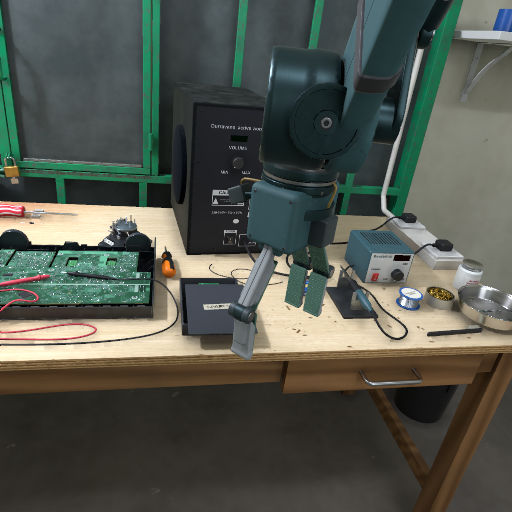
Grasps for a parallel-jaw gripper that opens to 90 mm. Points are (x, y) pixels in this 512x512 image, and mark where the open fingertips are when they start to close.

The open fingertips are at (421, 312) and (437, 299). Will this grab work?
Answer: No

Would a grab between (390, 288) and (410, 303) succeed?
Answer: No

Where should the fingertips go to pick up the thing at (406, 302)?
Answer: [[392, 296], [425, 307]]

